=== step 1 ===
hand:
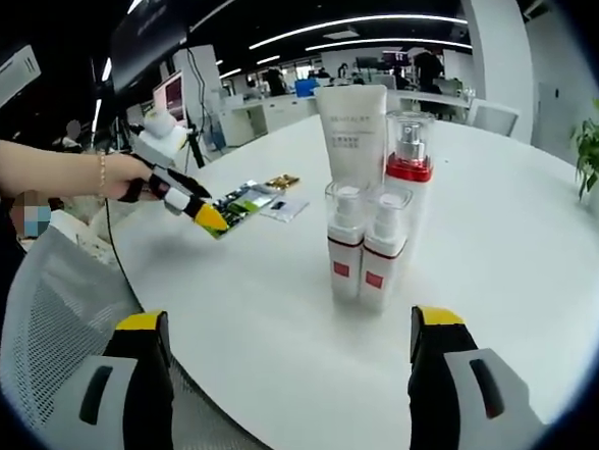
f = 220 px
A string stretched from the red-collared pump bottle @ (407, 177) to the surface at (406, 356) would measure 0.15 m.
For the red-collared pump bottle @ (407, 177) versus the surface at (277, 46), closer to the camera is the red-collared pump bottle @ (407, 177).
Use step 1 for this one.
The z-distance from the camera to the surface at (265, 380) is 0.15 m.
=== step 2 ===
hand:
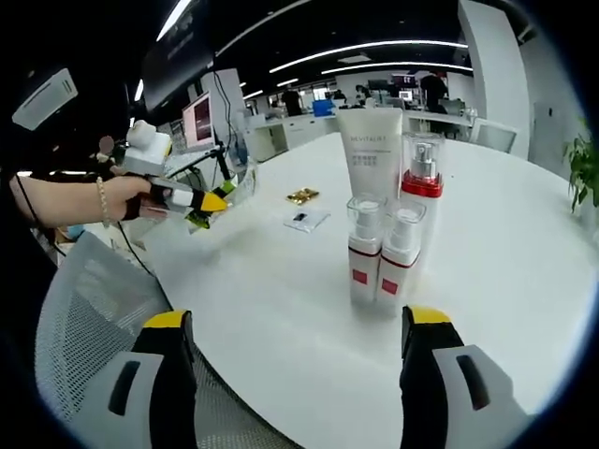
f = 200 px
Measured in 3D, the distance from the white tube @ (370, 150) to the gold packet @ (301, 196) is 0.30 m.
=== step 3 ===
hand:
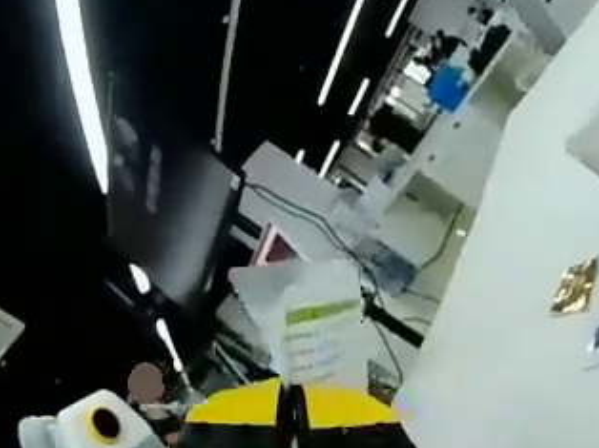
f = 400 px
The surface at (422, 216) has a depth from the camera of 3.79 m.
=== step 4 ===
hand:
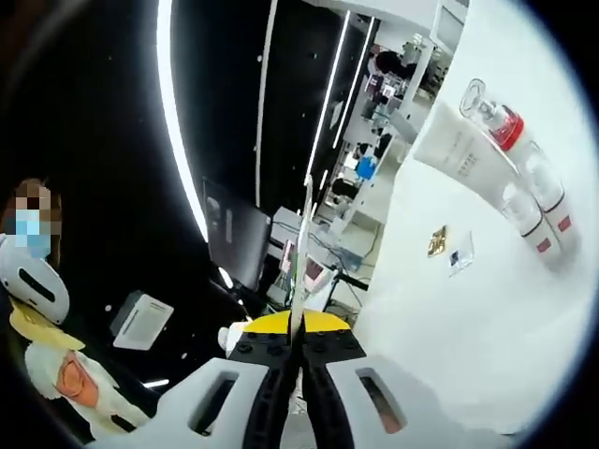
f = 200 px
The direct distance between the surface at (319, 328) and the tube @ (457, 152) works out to 0.17 m.
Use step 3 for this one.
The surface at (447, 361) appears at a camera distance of 0.56 m.
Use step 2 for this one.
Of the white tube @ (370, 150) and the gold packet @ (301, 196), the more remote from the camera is the gold packet.
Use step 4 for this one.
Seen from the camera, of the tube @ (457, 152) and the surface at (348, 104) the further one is the surface at (348, 104).
